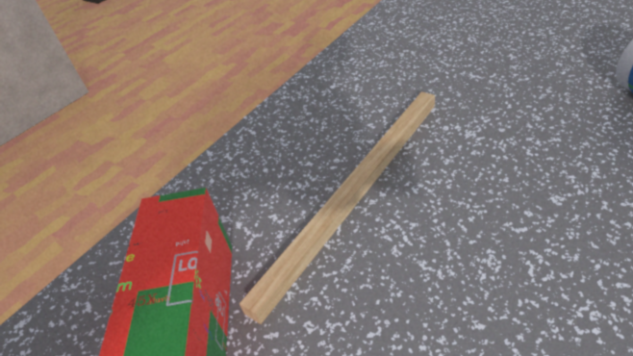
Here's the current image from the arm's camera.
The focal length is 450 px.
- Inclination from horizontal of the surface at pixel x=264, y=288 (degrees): 0
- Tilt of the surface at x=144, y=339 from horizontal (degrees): 0
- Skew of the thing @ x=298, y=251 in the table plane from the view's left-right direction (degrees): 54
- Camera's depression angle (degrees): 44
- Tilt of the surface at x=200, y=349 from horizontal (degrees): 90
